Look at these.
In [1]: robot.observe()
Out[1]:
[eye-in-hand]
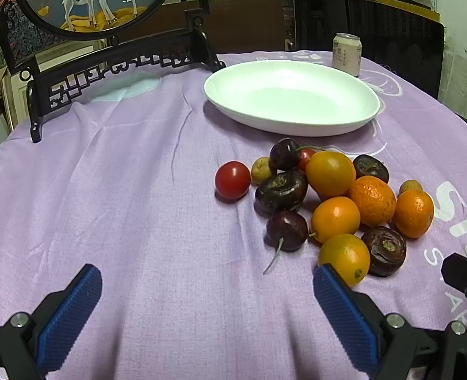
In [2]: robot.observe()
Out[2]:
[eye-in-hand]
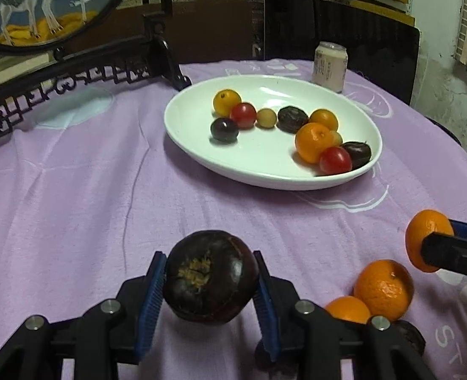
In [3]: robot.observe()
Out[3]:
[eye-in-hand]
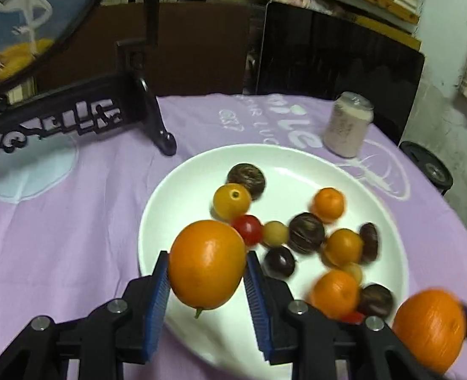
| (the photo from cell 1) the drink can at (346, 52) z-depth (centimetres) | 45.3 |
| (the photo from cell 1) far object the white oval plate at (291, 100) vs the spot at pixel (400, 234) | white oval plate at (291, 100) |
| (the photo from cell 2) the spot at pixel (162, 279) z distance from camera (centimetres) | 10.2 |
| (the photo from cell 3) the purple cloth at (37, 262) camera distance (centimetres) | 18.7 |
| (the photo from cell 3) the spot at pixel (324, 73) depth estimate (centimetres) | 97.1 |
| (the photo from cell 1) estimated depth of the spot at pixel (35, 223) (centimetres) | 20.7 |
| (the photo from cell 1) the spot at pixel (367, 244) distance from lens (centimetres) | 17.1 |
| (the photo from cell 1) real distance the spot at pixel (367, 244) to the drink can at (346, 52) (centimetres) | 45.0 |
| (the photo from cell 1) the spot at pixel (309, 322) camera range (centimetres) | 14.7 |
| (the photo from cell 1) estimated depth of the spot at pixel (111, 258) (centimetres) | 18.3 |
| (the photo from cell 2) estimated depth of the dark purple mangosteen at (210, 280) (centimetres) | 9.4 |
